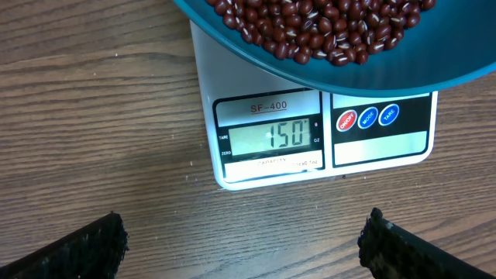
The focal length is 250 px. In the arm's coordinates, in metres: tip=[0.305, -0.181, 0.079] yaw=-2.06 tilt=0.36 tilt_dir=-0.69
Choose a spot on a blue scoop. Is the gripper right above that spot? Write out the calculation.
Blue scoop: at (443, 55)
Going straight down, the gripper lands at: (238, 179)
Offset right in the picture ≈ 0.077 m
Offset up in the picture ≈ 0.067 m
Picture right, in the arm's axes = (cos(yaw), sin(yaw)) = (cos(-2.06), sin(-2.06)) = (-0.470, -0.883)
Picture up, in the arm's axes = (-sin(yaw), cos(yaw)) = (0.883, -0.470)
Move = offset right × picture right + offset up × picture up = 0.077 × (-0.470, -0.883) + 0.067 × (0.883, -0.470) = (0.023, -0.099) m
Target = tip + move = (0.305, -0.181) + (0.023, -0.099) = (0.328, -0.280) m
Length of the move = √(0.023² + (-0.099)²) = 0.102 m
Lined up (within 0.02 m)? 0.102 ≥ 0.02, so no
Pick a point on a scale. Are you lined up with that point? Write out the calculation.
Scale: at (293, 132)
Going straight down, the gripper lands at: (238, 179)
Offset right in the picture ≈ 0.034 m
Offset up in the picture ≈ 0.032 m
Picture right, in the arm's axes = (cos(yaw), sin(yaw)) = (cos(-2.06), sin(-2.06)) = (-0.470, -0.883)
Picture up, in the arm's axes = (-sin(yaw), cos(yaw)) = (0.883, -0.470)
Move = offset right × picture right + offset up × picture up = 0.034 × (-0.470, -0.883) + 0.032 × (0.883, -0.470) = (0.012, -0.045) m
Target = tip + move = (0.305, -0.181) + (0.012, -0.045) = (0.317, -0.226) m
Length of the move = √(0.012² + (-0.045)²) = 0.047 m
Lined up (within 0.02 m)? 0.047 ≥ 0.02, so no
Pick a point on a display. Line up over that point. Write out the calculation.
Display: at (271, 136)
Going straight down, the gripper lands at: (238, 179)
Offset right in the picture ≈ 0.020 m
Offset up in the picture ≈ 0.029 m
Picture right, in the arm's axes = (cos(yaw), sin(yaw)) = (cos(-2.06), sin(-2.06)) = (-0.470, -0.883)
Picture up, in the arm's axes = (-sin(yaw), cos(yaw)) = (0.883, -0.470)
Move = offset right × picture right + offset up × picture up = 0.020 × (-0.470, -0.883) + 0.029 × (0.883, -0.470) = (0.016, -0.031) m
Target = tip + move = (0.305, -0.181) + (0.016, -0.031) = (0.321, -0.212) m
Length of the move = √(0.016² + (-0.031)²) = 0.035 m
Lined up before moving (within 0.02 m)? 0.035 ≥ 0.02, so no
